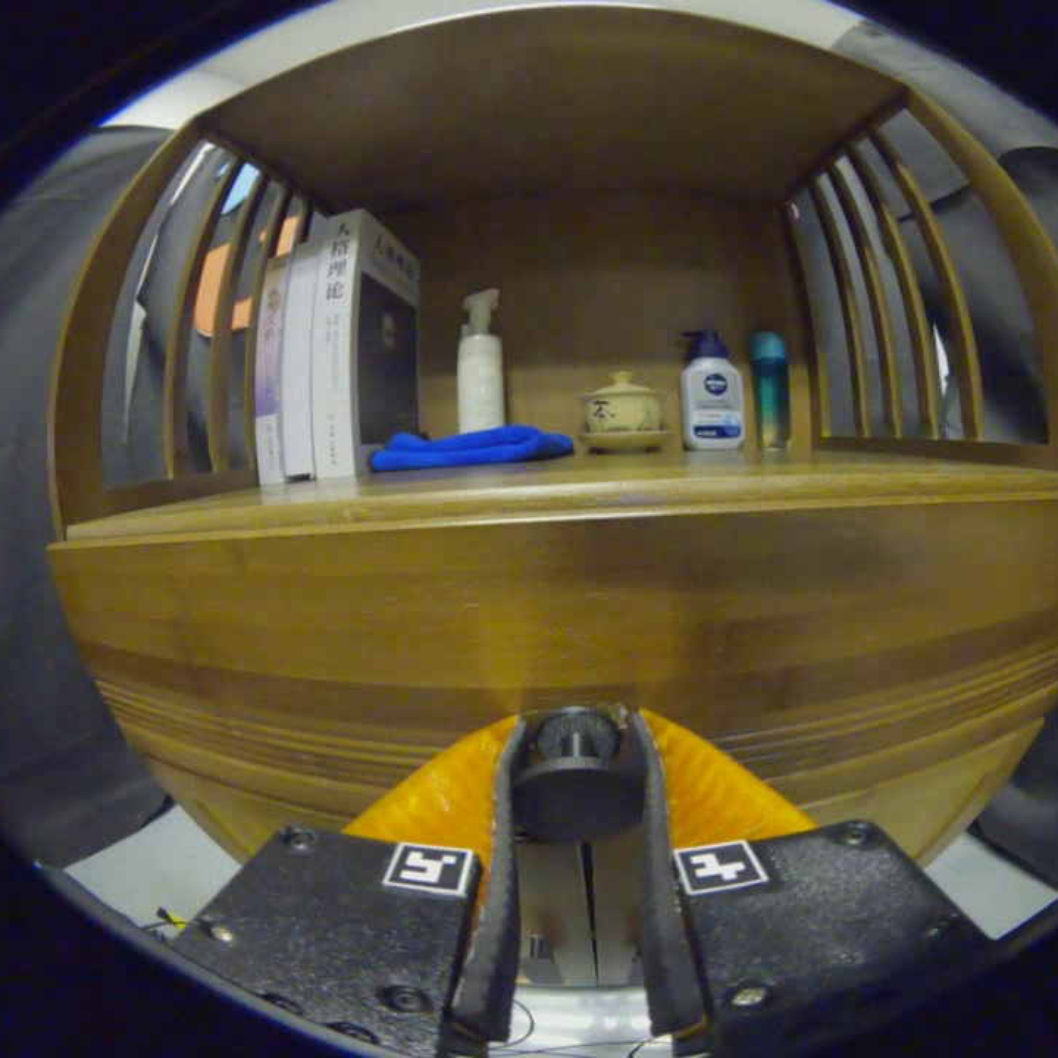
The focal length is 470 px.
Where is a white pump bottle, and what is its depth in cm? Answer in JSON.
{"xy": [478, 354], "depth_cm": 40.3}
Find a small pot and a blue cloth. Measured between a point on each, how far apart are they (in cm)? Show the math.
Small pot: pixel (622, 406), depth ≈ 38.2 cm
Blue cloth: pixel (510, 443), depth ≈ 33.2 cm
Offset across the image ≈ 9.7 cm
Depth offset = 38.2 − 33.2 = 5.0 cm
Total distance = √(offset across the image² + depth offset²) = √(9.7² + 5.0²) = 10.9 cm
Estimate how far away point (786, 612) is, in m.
0.123
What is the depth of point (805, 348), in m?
0.433
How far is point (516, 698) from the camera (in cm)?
12.6
